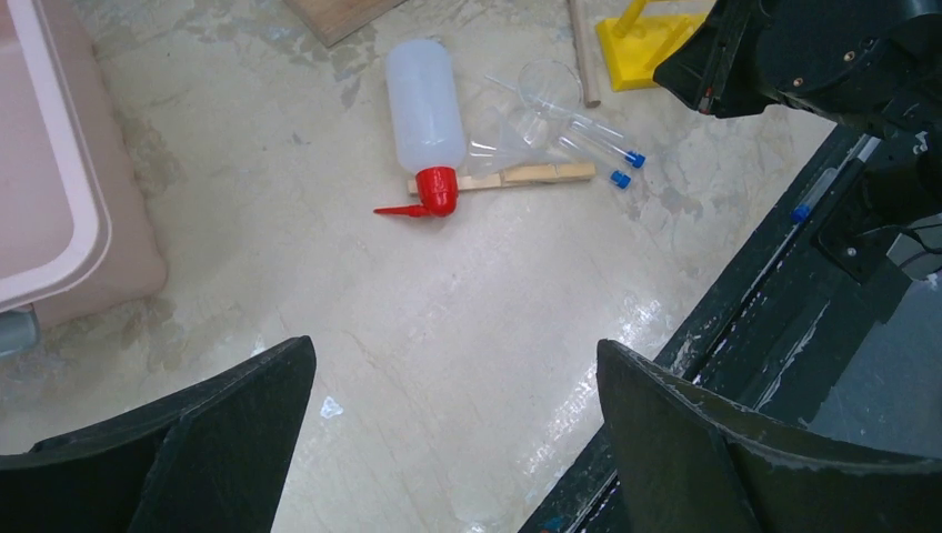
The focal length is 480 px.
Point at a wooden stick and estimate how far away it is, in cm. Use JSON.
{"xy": [531, 174], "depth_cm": 44.0}
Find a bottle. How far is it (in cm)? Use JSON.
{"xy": [420, 78], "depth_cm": 39.9}
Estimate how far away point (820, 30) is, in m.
0.231
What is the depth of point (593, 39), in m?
0.505
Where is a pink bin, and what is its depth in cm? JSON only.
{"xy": [80, 258], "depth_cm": 24.0}
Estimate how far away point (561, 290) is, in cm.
43.9
